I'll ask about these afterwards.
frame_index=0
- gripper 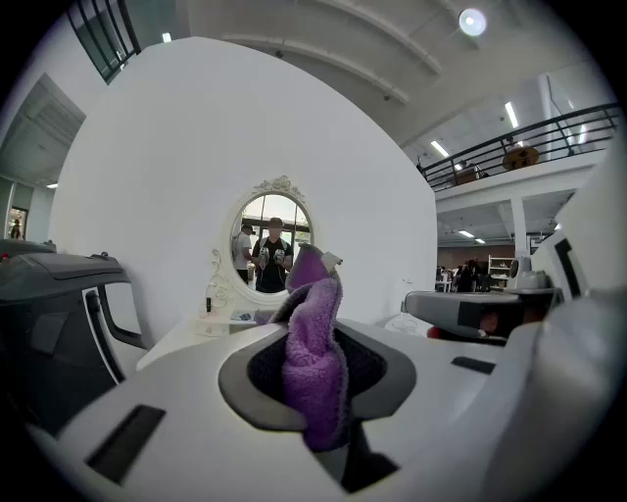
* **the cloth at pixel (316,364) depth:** 6.8 centimetres.
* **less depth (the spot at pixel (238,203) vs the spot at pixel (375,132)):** The spot at pixel (238,203).
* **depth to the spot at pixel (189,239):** 61.8 centimetres.
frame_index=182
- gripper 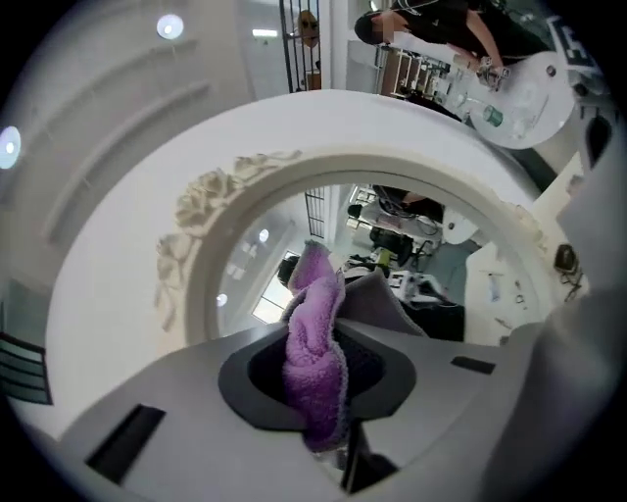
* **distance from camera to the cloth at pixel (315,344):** 7.5 centimetres.
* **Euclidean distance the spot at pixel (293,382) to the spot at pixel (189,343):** 11.1 centimetres.
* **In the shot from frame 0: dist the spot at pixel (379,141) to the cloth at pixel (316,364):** 160.3 centimetres.
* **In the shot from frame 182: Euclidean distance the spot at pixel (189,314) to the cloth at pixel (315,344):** 12.9 centimetres.
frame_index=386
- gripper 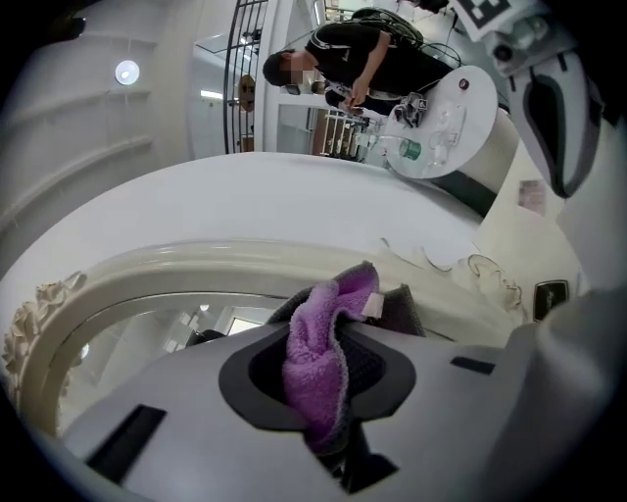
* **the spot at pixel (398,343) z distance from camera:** 6.3 centimetres.
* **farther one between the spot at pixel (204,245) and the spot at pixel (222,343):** The spot at pixel (204,245).
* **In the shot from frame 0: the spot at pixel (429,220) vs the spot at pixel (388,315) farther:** The spot at pixel (429,220).
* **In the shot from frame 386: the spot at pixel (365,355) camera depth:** 6.5 centimetres.
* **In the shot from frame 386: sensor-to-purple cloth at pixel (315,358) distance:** 7.1 centimetres.
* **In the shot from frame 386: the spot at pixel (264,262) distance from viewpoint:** 12.3 centimetres.
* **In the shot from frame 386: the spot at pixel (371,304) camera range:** 11.1 centimetres.
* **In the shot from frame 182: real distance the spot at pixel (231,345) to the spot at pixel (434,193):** 36.5 centimetres.
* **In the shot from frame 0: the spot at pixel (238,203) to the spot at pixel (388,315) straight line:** 136.3 centimetres.
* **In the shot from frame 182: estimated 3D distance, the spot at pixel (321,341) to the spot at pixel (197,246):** 16.1 centimetres.
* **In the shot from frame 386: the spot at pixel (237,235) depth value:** 15.1 centimetres.
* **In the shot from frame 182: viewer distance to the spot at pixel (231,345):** 6.4 centimetres.
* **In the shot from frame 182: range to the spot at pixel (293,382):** 6.2 centimetres.
